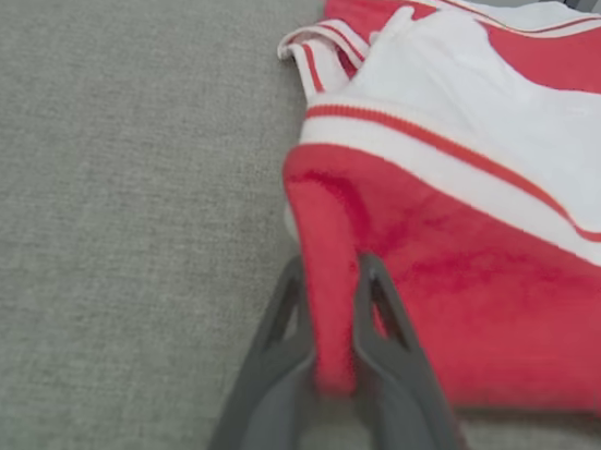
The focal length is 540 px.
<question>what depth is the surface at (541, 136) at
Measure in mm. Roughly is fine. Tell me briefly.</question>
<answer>Roughly 193 millimetres from the viewpoint.</answer>
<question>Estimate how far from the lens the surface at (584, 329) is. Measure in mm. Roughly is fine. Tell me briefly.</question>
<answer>Around 130 millimetres.</answer>
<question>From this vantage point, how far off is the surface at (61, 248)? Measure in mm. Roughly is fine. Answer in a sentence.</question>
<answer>The camera is 143 millimetres from the surface at (61, 248).</answer>
